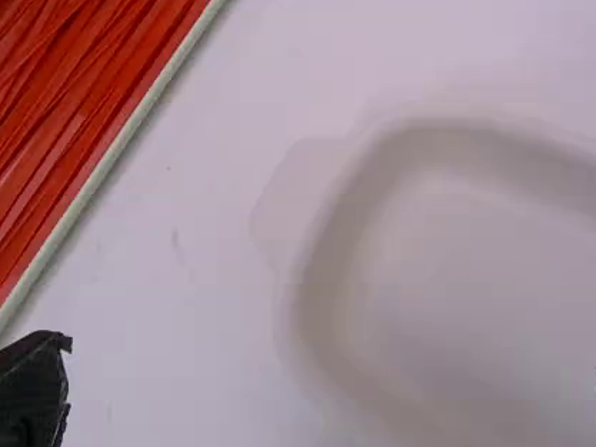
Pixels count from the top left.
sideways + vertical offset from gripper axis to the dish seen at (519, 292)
Go 8.1 cm right and 9.0 cm down.
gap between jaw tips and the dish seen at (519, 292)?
It measures 17.5 cm.
